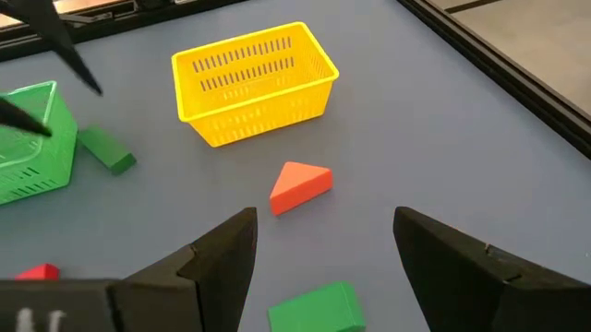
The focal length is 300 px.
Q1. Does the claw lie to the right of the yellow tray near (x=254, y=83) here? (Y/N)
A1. Y.

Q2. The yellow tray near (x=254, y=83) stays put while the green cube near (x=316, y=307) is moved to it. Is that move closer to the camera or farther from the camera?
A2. Farther.

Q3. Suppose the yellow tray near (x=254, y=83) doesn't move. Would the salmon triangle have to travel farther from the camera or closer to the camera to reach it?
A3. Farther.

